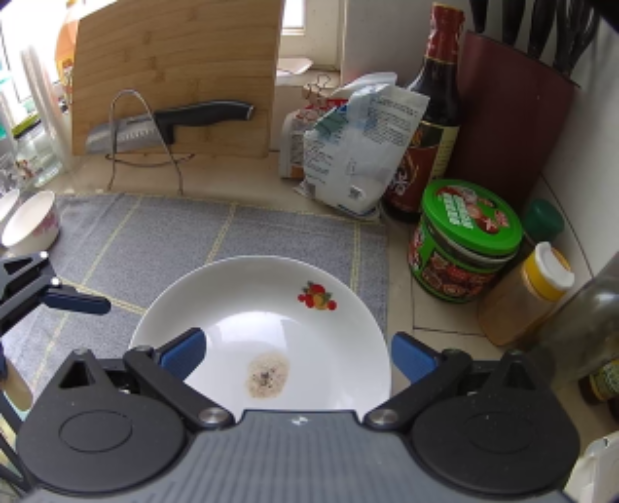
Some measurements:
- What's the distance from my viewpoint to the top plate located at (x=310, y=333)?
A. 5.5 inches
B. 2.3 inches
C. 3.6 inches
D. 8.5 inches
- D
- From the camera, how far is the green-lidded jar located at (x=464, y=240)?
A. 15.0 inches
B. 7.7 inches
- B
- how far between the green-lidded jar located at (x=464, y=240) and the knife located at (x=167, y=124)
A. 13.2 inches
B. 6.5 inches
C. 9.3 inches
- A
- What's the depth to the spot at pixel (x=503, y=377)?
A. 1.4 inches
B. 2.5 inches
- B
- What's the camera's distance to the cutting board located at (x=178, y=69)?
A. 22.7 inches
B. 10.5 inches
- B
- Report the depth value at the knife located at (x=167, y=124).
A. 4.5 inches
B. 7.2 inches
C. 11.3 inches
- C
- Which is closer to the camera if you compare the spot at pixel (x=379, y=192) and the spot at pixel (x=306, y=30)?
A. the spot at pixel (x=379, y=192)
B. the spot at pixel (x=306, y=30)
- A
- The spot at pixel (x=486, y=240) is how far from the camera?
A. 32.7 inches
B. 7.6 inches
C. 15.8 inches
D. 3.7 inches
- B
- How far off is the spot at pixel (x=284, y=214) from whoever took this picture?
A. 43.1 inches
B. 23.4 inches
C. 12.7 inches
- C
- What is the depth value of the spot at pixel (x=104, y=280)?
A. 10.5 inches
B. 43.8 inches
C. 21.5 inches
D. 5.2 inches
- A
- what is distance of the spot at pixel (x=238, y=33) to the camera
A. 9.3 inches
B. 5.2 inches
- A
